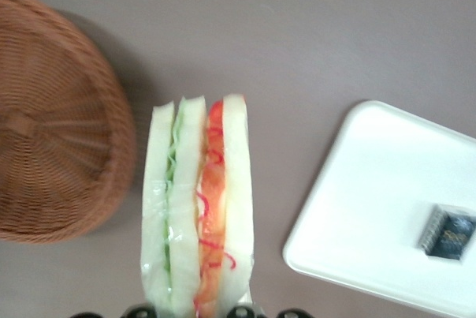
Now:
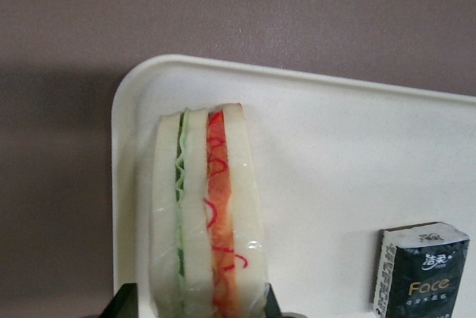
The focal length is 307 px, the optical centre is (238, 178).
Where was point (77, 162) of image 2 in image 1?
[315, 133]
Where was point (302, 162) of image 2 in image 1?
[410, 158]
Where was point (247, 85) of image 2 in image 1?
[398, 117]
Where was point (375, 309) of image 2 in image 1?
[421, 245]
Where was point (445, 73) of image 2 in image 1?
out of view
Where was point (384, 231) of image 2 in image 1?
[438, 204]
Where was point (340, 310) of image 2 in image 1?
[401, 241]
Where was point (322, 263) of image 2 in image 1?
[401, 212]
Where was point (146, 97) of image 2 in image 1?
[356, 112]
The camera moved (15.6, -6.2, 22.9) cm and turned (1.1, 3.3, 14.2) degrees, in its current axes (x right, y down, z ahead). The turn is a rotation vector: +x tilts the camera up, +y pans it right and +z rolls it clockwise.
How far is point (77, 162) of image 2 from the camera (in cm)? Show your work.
Same point in image 1: (315, 133)
Lens distortion: small
Corrected for the turn = (315, 133) rotated by (-1.1, -3.3, -14.2) degrees = (284, 124)
Shift in x = 284 − 77 = 207 px
Pixels from centre = 284 − 238 = 46 px
Depth = (focal length × move right − pixels from centre × move ahead) ÷ shift = (307 × 15.6 − 46 × 22.9) ÷ 207 = (4789.2 − 1053.4) ÷ 207 = 3735.8 ÷ 207 = 18.0 cm
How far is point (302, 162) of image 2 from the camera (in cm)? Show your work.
Same point in image 1: (410, 158)
Lens distortion: small
Corrected for the turn = (410, 158) rotated by (-1.1, -3.3, -14.2) degrees = (378, 126)
Shift in x = 378 − 302 = 76 px
Pixels from centre = 378 − 238 = 140 px
Depth = (focal length × move right − pixels from centre × move ahead) ÷ shift = (307 × 15.6 − 140 × 22.9) ÷ 76 = (4789.2 − 3206) ÷ 76 = 1583.2 ÷ 76 = 20.8 cm
